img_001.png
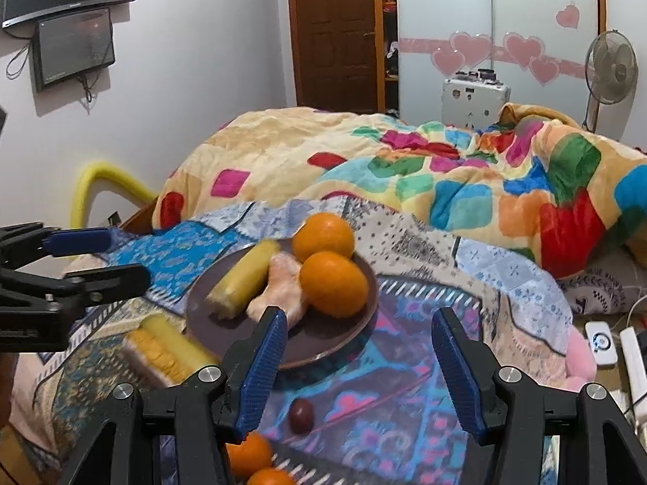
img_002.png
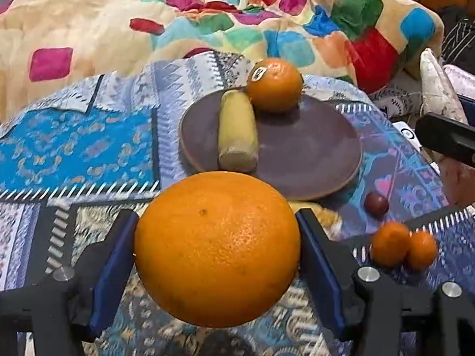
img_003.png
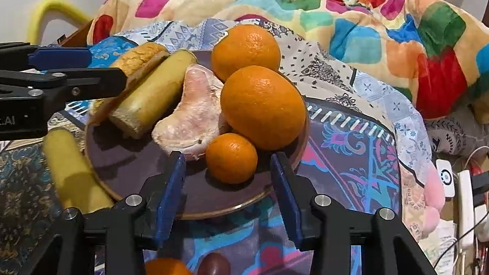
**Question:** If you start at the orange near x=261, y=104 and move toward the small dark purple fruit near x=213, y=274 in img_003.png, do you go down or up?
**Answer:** down

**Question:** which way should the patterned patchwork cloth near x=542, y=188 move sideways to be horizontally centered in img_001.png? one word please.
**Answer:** left

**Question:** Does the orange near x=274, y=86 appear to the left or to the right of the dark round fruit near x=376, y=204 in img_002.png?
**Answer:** left

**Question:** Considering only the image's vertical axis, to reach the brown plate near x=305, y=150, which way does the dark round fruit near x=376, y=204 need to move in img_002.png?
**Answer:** up

